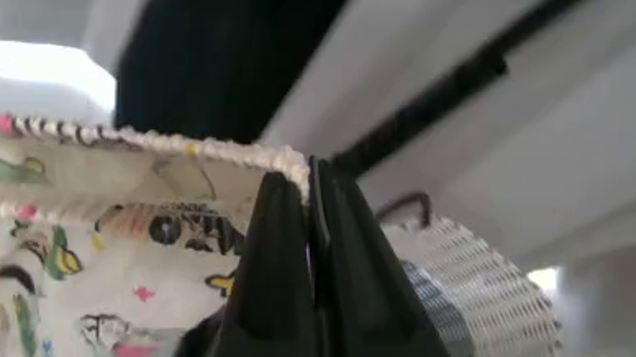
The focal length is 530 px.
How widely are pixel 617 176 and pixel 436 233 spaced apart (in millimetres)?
403

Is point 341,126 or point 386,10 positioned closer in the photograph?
point 386,10

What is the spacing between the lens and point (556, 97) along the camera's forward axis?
844mm

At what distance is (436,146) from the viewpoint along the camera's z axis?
3.202ft

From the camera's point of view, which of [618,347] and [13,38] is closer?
[13,38]

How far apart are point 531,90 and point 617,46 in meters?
0.13

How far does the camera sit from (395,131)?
0.55 m

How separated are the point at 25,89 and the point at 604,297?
1.39 m

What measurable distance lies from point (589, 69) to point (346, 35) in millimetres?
347

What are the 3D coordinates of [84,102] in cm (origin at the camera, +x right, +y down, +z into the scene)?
(-46.8, -15.3, 101.2)

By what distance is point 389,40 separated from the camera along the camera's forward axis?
827mm

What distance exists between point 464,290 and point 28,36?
879 mm

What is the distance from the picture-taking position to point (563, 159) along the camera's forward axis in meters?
0.95

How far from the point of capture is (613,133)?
2.895 feet

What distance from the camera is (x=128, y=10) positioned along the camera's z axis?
2.844ft

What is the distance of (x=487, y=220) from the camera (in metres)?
1.13

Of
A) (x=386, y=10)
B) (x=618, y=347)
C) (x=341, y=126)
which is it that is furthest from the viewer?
(x=618, y=347)

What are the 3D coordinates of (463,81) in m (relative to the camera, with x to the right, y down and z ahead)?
(0.123, -0.084, 0.474)

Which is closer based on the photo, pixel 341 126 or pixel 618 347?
pixel 341 126

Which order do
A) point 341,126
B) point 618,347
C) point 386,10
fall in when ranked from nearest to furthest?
point 386,10, point 341,126, point 618,347

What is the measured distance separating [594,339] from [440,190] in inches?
23.81

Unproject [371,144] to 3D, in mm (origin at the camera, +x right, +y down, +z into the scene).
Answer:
(54, -35, 575)

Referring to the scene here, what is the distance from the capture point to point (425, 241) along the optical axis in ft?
2.64
